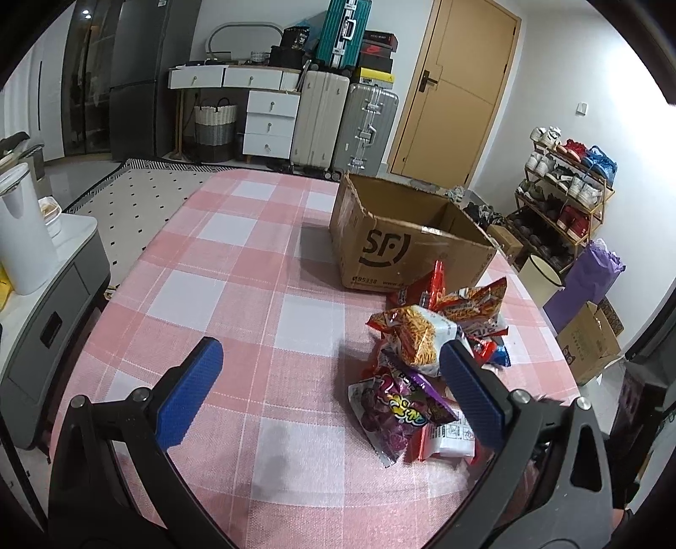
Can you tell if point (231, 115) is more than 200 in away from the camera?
no
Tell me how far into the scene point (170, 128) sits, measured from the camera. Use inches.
68.9 in
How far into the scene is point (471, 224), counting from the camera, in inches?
15.1 in
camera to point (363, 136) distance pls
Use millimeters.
1789 mm
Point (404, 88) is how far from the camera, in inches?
79.0 in
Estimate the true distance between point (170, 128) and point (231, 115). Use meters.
0.653 m
